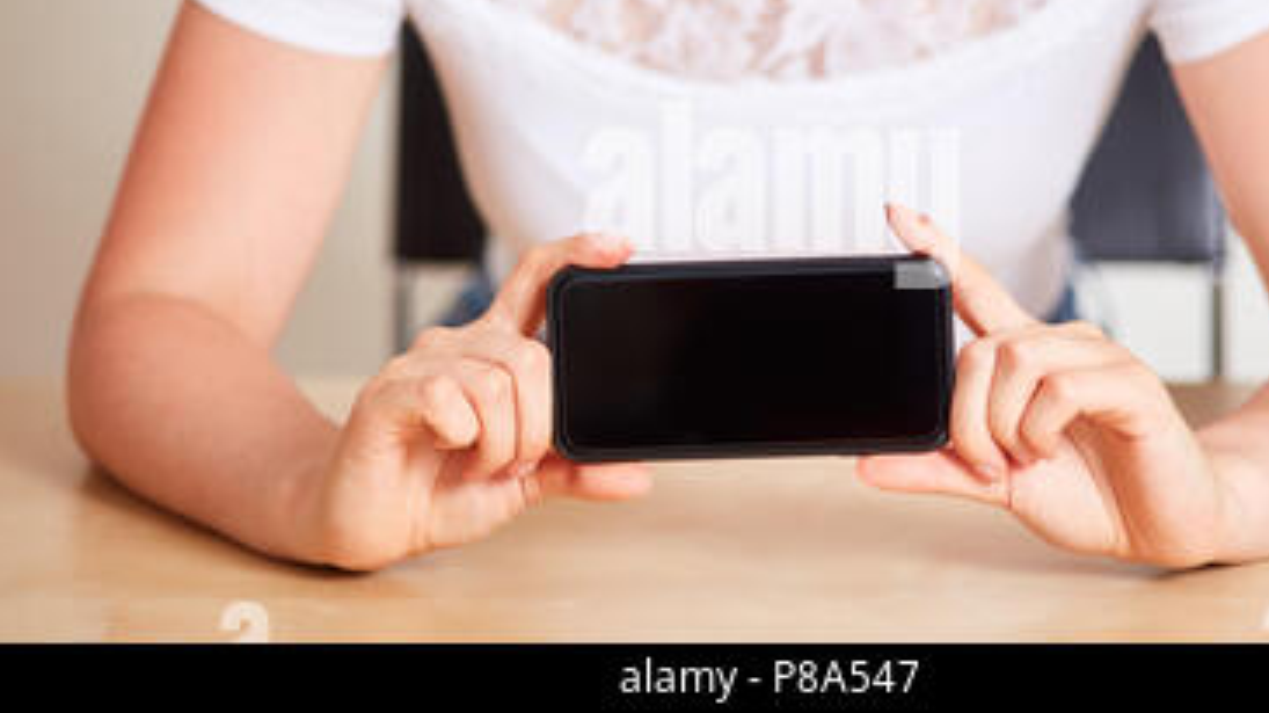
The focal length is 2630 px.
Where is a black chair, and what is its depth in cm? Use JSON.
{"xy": [1103, 206], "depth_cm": 157.4}
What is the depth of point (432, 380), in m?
0.827
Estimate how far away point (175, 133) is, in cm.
106.8
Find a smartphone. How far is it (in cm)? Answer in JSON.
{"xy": [752, 359], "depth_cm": 83.4}
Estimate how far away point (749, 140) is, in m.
1.182
